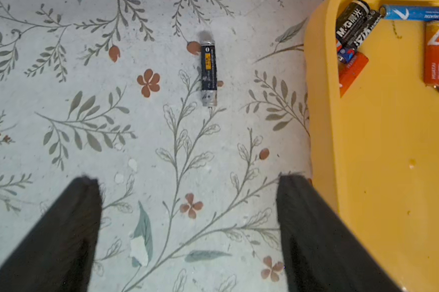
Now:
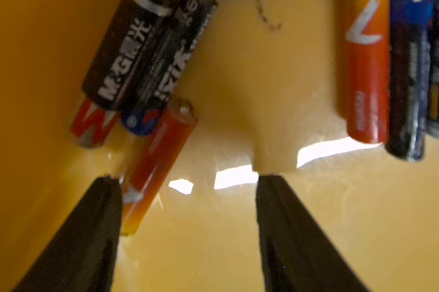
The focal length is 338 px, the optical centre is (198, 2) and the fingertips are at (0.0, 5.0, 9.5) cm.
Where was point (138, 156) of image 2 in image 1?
[341, 67]
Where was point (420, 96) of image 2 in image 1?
out of view
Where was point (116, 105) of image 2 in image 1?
[342, 40]
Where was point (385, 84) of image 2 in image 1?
out of view
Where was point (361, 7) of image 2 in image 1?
[434, 32]
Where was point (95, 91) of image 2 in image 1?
[336, 31]
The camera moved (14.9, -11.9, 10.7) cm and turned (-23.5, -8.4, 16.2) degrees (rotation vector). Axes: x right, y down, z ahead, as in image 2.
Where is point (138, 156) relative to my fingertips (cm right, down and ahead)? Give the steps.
Same point in image 1: (341, 67)
Lens distortion: small
With the camera's turn undone = (341, 67) rotated by (23.5, 8.4, -16.2) degrees = (403, -128)
Parallax in y = -128 - 156 = -284 px
Pixels from centre = -128 - 2 = -130 px
Depth = (focal length * move down - pixels from centre * move ahead) / parallax = (338 * (-11.9) - (-130) * 10.7) / (-284) = (-4022.2 - (-1391)) / (-284) = -2631.2 / (-284) = 9.3 cm
Right of the camera: about -1.6 cm
Down from the camera: about 4.0 cm
From the fingertips = (right, down, depth) - fingertips = (-1.6, 4.0, 9.3) - (0.0, 5.0, 9.5) = (-1.6, -1.0, -0.2) cm
Between the fingers? maybe
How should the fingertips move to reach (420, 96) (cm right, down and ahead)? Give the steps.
Same point in image 1: out of view, so can't triangulate
Depth by eye: about 8.6 cm
Right of the camera: about 5.7 cm
Down from the camera: about 2.2 cm
From the fingertips = (right, down, depth) - fingertips = (5.7, 2.2, 8.6) - (0.0, 5.0, 9.5) = (5.7, -2.8, -0.9) cm
Between the fingers? no
